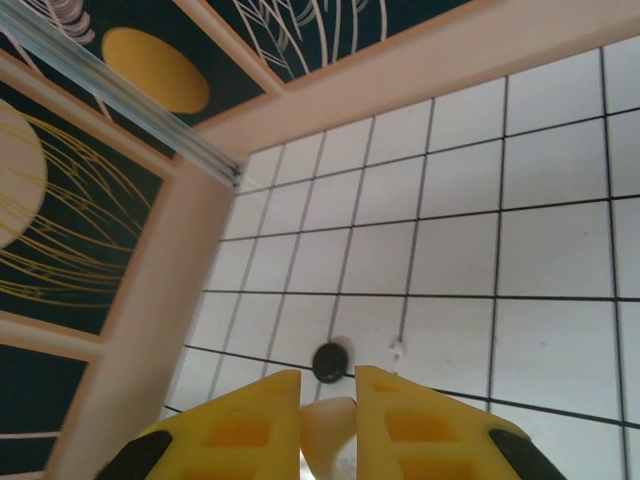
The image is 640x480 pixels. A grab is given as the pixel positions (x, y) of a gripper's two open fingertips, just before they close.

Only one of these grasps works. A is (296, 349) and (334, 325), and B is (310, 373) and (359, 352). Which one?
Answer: B

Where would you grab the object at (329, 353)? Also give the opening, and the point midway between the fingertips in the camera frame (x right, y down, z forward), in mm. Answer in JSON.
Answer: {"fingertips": [[325, 392], [342, 337]], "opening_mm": 69, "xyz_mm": [17, 146, 480]}

